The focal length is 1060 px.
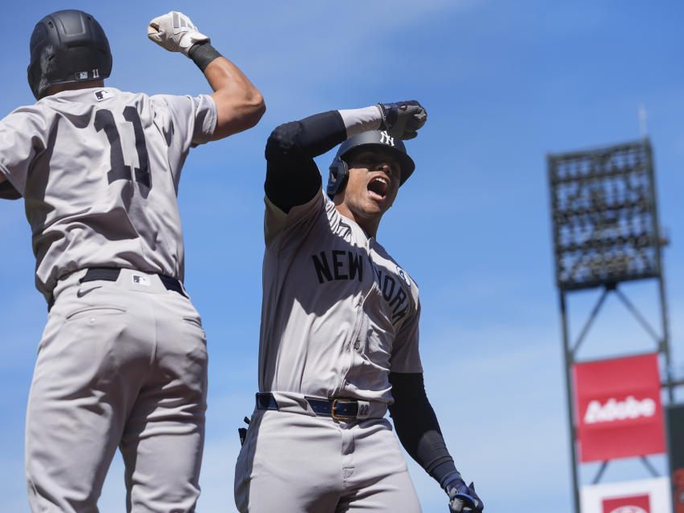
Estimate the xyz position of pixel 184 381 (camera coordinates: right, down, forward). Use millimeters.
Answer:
(-512, 405, 3440)

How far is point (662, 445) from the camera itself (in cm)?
3436

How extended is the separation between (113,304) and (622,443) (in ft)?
109

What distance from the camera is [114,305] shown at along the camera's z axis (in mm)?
3357

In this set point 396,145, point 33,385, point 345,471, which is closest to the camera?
point 33,385

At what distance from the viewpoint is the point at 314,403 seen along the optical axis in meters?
4.50

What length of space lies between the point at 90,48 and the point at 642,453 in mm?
33220

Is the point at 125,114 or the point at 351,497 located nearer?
the point at 125,114

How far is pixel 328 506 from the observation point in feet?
14.6

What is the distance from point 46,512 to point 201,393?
2.02 ft

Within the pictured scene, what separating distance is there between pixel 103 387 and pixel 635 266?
3852 centimetres

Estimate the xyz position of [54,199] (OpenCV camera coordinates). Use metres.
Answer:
(-0.95, -0.19, 3.51)

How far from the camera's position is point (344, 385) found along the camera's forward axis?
454 centimetres

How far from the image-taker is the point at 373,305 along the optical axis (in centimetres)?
480

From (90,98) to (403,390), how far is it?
2289 millimetres

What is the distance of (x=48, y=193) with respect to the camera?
352 centimetres

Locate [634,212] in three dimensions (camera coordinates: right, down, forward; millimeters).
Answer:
(11464, -1712, 41444)

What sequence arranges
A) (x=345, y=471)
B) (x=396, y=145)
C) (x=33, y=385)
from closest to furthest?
(x=33, y=385) < (x=345, y=471) < (x=396, y=145)

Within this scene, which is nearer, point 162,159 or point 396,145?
point 162,159

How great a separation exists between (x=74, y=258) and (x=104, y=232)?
0.13m

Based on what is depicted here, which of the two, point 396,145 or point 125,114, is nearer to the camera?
point 125,114

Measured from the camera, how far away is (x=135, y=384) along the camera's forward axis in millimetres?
3378

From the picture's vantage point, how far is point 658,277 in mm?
39349
